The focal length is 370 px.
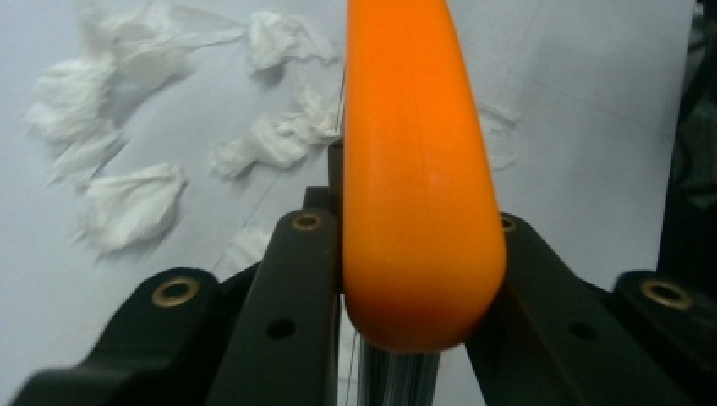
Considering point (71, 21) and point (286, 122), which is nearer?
point (286, 122)

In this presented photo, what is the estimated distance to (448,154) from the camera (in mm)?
70

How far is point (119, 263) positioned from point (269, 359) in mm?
163

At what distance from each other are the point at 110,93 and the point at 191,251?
0.104 metres

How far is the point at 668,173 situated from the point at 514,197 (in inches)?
3.90

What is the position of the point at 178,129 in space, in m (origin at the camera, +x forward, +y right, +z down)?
(0.208, -0.102, -0.042)

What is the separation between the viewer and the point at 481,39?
0.829 feet

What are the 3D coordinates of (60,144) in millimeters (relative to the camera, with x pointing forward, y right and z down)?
(196, -160, -31)

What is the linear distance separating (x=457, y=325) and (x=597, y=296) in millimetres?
32

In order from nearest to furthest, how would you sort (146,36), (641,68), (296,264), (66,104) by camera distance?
(296,264) → (66,104) → (146,36) → (641,68)

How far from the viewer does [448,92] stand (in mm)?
77

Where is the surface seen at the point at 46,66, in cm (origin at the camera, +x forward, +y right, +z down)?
(22.4, -19.1, -8.4)

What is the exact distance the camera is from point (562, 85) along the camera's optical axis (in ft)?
0.781

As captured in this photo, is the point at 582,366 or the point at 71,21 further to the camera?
the point at 71,21

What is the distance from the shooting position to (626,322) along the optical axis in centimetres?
6.3

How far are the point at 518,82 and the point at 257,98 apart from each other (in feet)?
0.545

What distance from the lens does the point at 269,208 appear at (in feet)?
0.626

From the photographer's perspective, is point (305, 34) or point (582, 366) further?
point (305, 34)

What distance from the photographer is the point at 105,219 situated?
0.592 feet

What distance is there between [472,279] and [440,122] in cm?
3.1

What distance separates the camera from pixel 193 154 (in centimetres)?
20.2

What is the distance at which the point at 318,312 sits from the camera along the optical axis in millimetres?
58

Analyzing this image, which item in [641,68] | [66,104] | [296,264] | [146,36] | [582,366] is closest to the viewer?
[582,366]
